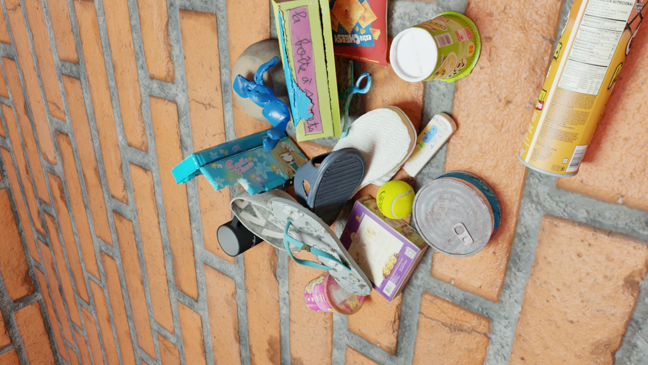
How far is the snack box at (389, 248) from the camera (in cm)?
85.8
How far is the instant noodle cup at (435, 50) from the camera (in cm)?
64.0
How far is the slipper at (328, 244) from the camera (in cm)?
81.9
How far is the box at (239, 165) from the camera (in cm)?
87.4
